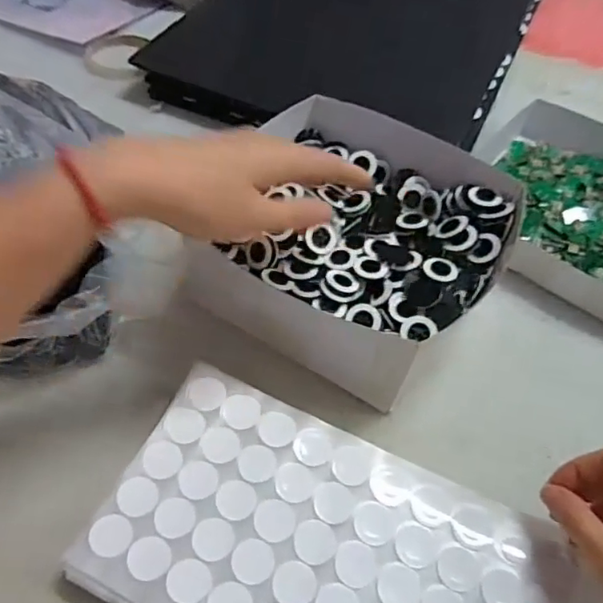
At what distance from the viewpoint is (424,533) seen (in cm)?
35.1

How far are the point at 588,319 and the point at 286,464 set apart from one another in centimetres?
30.5

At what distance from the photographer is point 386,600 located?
32.5 centimetres

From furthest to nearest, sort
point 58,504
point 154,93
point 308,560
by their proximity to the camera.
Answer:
point 154,93, point 58,504, point 308,560

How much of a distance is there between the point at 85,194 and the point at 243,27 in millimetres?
502

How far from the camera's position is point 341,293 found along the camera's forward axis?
1.434 ft

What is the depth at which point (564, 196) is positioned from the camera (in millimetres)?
581

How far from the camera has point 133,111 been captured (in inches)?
24.38

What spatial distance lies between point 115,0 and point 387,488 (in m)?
0.74

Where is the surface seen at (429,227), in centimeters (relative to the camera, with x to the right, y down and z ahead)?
(10.7, -6.0, 48.9)

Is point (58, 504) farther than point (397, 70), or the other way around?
point (397, 70)

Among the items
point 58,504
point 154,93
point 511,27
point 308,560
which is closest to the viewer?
point 308,560

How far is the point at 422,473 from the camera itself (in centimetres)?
37.3

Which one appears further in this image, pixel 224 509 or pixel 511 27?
pixel 511 27

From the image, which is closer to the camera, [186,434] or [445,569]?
[445,569]

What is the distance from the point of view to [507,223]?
0.46m

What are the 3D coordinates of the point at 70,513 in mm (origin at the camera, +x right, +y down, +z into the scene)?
(-164, 150, 369)

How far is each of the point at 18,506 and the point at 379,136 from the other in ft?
1.39

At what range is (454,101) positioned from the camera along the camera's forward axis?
64.4 cm

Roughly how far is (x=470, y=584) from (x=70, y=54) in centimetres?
71.5

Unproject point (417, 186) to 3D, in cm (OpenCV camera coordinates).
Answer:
(10.1, -9.9, 51.4)

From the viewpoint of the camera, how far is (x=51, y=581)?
332 millimetres

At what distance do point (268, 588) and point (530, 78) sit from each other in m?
0.67
